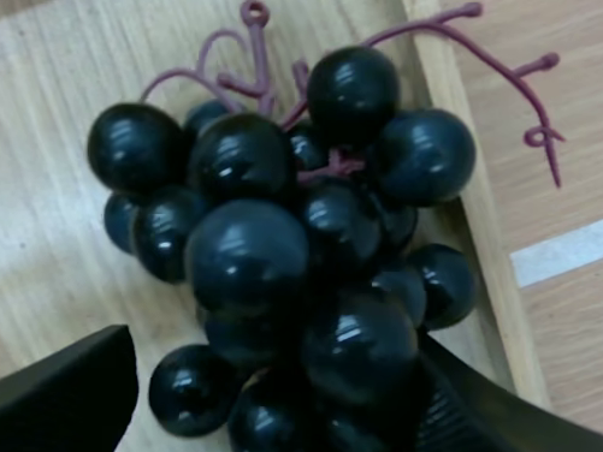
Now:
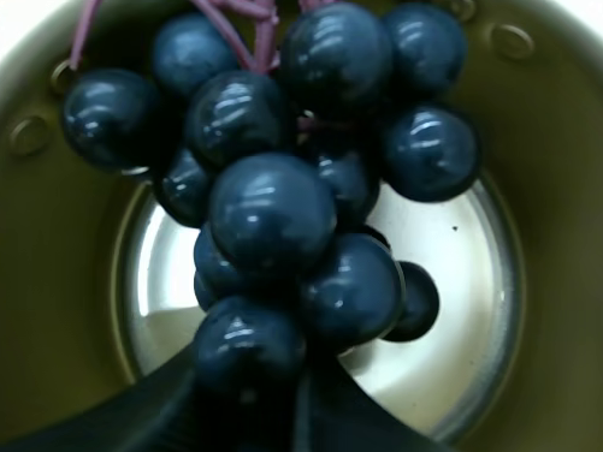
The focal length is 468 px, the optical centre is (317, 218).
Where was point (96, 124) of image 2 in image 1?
moved
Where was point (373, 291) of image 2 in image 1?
moved
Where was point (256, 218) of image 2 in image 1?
moved
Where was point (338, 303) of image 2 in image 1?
moved
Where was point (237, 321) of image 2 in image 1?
moved
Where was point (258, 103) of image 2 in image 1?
moved
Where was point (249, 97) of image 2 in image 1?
moved
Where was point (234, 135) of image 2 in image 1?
moved
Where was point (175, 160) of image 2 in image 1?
on the gripper
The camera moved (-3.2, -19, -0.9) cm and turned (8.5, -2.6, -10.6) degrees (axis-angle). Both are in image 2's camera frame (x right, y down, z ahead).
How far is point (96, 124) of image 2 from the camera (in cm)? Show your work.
In image 1: it moved, so can't triangulate
Estimated depth: about 8.9 cm
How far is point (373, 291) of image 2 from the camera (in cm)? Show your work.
In image 1: it moved, so can't triangulate
Estimated depth: about 8.7 cm
